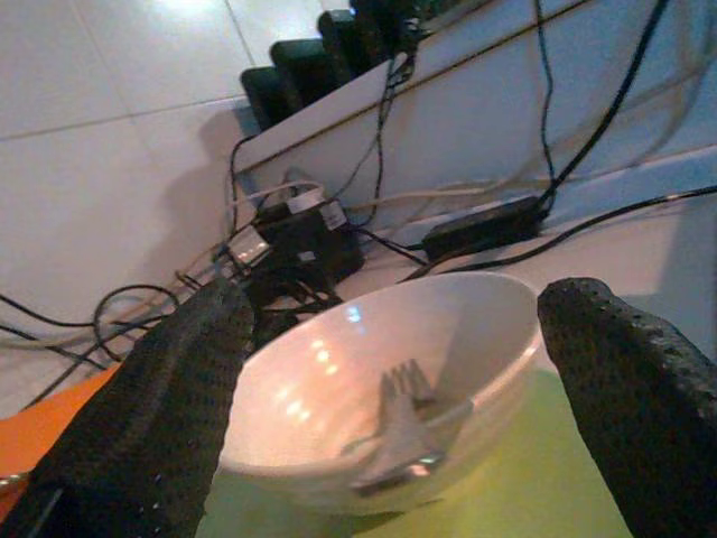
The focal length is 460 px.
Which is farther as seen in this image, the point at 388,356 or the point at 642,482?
the point at 388,356

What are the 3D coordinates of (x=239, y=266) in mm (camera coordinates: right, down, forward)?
(-165, -7, 617)

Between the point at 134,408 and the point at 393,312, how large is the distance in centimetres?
22.5

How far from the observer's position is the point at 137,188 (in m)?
0.671

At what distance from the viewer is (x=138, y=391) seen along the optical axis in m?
0.063

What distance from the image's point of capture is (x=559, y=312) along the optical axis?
0.303 feet

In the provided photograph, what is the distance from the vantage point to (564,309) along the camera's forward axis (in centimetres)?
9.1

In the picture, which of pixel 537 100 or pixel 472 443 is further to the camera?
pixel 537 100

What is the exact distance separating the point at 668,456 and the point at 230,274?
0.668 meters

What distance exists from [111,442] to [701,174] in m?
0.485

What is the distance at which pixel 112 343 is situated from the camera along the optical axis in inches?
22.72

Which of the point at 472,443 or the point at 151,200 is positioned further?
the point at 151,200

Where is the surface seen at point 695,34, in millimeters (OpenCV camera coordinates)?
(266, -189, 353)

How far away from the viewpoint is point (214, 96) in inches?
31.07

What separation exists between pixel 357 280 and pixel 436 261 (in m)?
0.127

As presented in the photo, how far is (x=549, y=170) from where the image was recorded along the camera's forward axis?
45.8 centimetres

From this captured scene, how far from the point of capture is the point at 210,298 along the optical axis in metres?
0.086

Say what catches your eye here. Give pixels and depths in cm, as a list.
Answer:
- white bowl (381,381): 27.4 cm
